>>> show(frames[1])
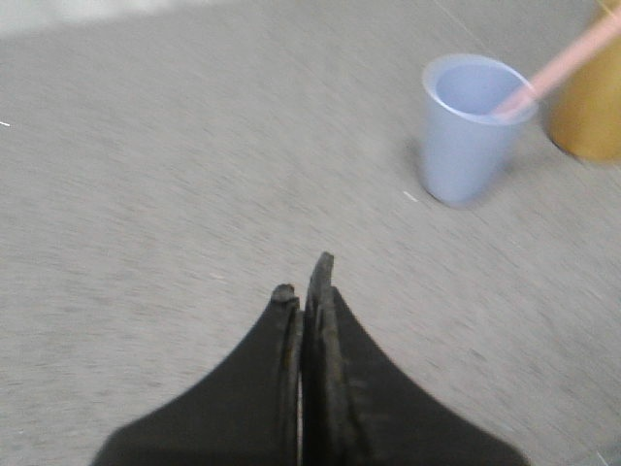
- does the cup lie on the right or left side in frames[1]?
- Right.
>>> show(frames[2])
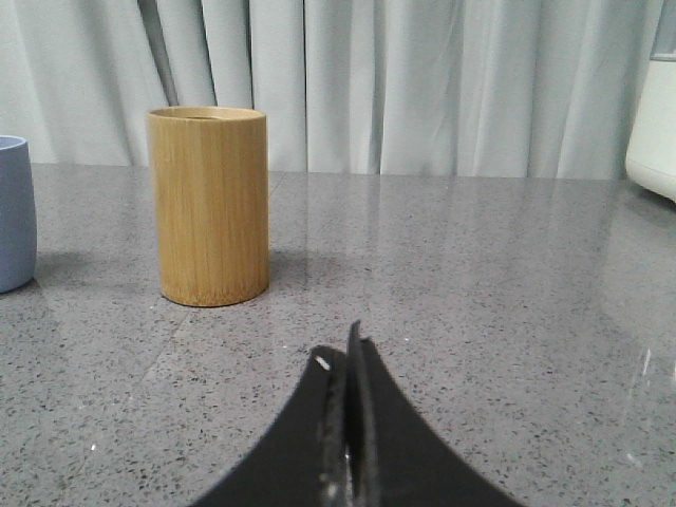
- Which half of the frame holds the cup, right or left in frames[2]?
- Left.
